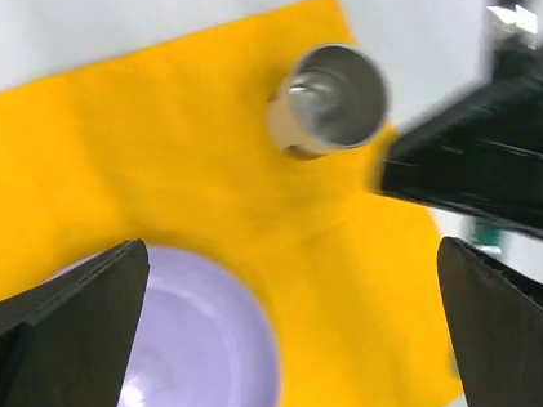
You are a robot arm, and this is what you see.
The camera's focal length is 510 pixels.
Would you say the spot at pixel [294, 374] or the spot at pixel [19, 374] is farther from the camera?

Farther: the spot at pixel [294, 374]

Give me the direct distance from the spot at pixel [539, 371] to the spot at pixel [400, 1]. Give it in metres.

About 0.452 meters apart.

Length of the straight line joining the spot at pixel [470, 192] and the spot at pixel [359, 189], in metres?

The distance is about 0.290 meters.

What's the extra depth of the spot at pixel [359, 189] beyond the spot at pixel [539, 371], in metres?

Roughly 0.354 meters farther from the camera.

is the spot at pixel [400, 1] closer than 0.84 meters to the camera

yes

Report the depth value at the spot at pixel [373, 97]. Give it in metres.

Close to 0.377 meters.

